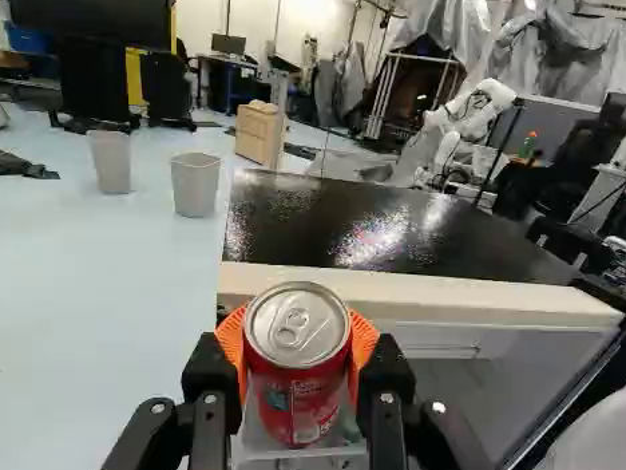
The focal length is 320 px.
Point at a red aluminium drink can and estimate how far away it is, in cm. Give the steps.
Pixel: (296, 322)
Edges: (296, 281), (296, 446)
Size in pixels = 446 - 281 = 165 px
Physical size ≈ 9.7 cm
Distance = focal length × physical size / size in pixels = 320 × 9.7 / 165 = 18.8 cm
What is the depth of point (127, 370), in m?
1.07
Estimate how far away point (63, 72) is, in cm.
336.9
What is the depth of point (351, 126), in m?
7.55
